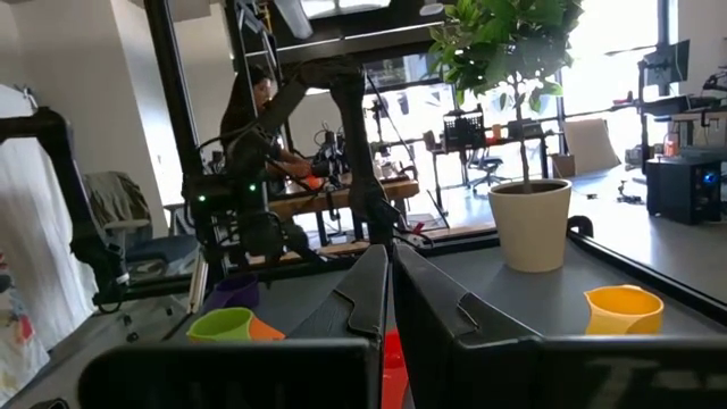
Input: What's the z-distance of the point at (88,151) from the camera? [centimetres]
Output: 334.2 centimetres
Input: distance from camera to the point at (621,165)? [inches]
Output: 163.8 inches
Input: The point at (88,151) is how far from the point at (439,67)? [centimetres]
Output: 377.6 centimetres
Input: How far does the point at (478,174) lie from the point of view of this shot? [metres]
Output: 4.210 metres
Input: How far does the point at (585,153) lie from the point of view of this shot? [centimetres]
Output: 404.5 centimetres
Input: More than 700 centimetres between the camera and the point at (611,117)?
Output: no
